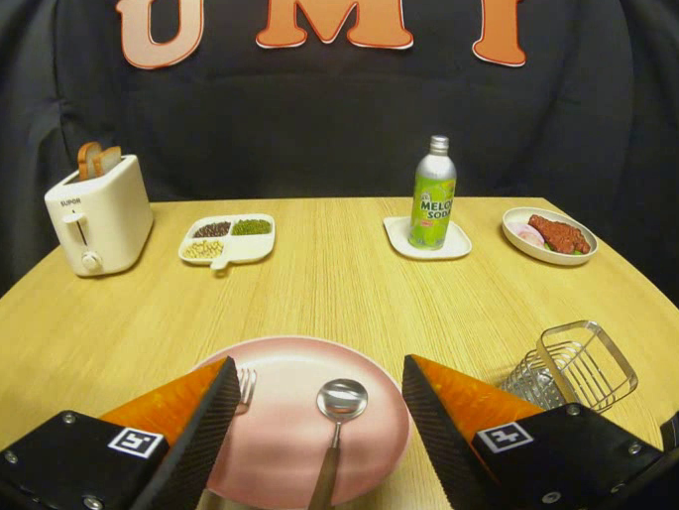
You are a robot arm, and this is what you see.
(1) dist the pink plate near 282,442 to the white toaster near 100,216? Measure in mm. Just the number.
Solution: 389
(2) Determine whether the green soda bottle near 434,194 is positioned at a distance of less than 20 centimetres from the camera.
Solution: No.
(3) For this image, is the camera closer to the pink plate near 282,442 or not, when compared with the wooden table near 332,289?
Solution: Yes.
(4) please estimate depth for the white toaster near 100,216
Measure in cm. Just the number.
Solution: 35.4
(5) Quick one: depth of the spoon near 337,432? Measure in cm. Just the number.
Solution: 23.2
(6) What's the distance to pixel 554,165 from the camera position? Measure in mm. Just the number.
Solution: 736
